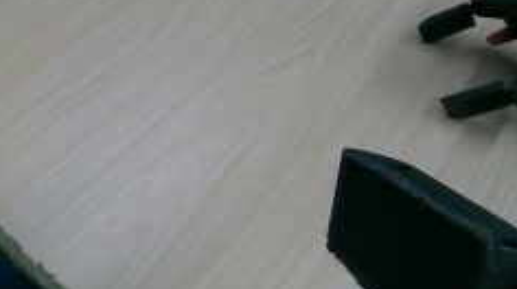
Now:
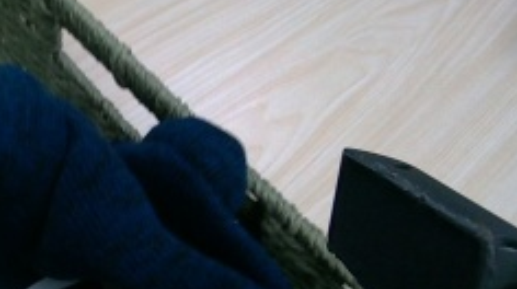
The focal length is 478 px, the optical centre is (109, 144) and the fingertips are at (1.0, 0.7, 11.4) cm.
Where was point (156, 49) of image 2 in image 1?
[42, 137]
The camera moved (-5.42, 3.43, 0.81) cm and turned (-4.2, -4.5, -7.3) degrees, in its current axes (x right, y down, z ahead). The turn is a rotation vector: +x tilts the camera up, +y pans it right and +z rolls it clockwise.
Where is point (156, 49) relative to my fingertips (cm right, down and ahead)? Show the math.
Same point in image 1: (42, 137)
Lens distortion: small
Without the rotation = (42, 137) rotated by (4.2, 4.5, 7.3) degrees = (83, 96)
Parallax in x = 83 - 156 = -73 px
Pixels from centre = 83 - 109 = -26 px
Depth = (focal length * move right - pixels from centre * move ahead) / parallax = (478 * (-5.42) - (-26) * 0.81) / (-73) = (-2590.76 - (-21.06)) / (-73) = -2569.7 / (-73) = 35.2 cm
Right of the camera = (x - centre x) * depth / focal length = (156 - 109) * 35.2 / 478 = 3.5 cm
Down from the camera = (y - centre y) * depth / focal length = (49 - 144) * 35.2 / 478 = -7.0 cm
Offset = (right, down, depth) - fingertips = (3.5, -7.0, 35.2) - (1.0, 0.7, 11.4) = (2.5, -7.7, 23.8) cm
Between the fingers? no
